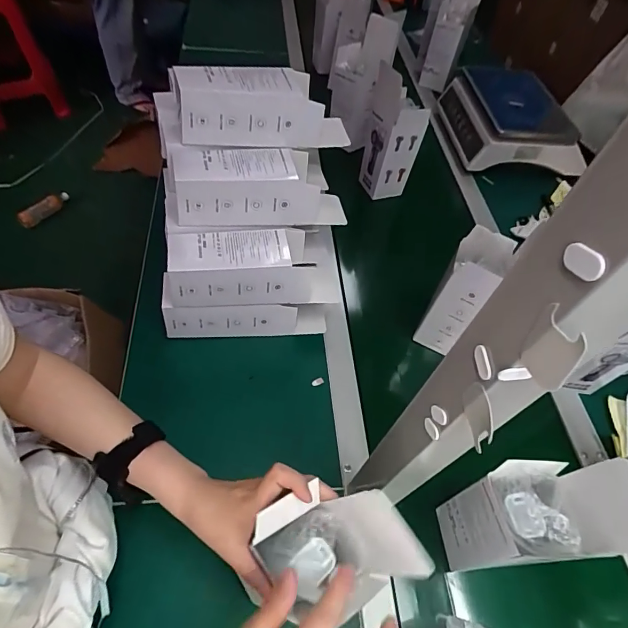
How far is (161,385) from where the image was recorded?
0.728 m

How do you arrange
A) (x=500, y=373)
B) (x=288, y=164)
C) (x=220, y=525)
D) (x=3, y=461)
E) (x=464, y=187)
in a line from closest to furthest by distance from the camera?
(x=500, y=373) < (x=3, y=461) < (x=220, y=525) < (x=288, y=164) < (x=464, y=187)

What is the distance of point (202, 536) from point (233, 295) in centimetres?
31.8

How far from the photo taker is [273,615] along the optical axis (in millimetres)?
266

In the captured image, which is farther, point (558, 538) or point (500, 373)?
point (558, 538)

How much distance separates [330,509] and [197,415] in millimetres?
461

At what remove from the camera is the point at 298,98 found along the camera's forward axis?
57.8 centimetres

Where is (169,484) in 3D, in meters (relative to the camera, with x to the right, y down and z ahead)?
(-0.129, 0.152, 0.366)

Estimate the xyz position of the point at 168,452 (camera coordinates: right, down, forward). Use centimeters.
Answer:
(-13.9, 13.2, 39.0)

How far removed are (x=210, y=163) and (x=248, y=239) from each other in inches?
4.35

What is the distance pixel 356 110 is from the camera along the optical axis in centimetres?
94.0

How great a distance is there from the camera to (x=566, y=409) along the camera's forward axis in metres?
0.678

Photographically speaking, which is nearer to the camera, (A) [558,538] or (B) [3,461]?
(B) [3,461]

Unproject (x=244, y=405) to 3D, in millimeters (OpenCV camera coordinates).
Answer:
(-124, 162, 730)

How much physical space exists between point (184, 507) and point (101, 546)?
3.51 inches

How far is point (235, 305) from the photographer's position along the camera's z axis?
596 millimetres

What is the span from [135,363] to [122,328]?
424 mm

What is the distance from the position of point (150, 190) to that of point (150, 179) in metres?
0.049

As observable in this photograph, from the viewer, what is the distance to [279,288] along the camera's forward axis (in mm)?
588

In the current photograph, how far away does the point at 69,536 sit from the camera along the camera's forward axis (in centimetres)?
36.0

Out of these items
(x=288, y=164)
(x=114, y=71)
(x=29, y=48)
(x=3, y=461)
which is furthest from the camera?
(x=114, y=71)

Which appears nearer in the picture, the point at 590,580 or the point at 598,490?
the point at 598,490

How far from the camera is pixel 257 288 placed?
58.2 cm
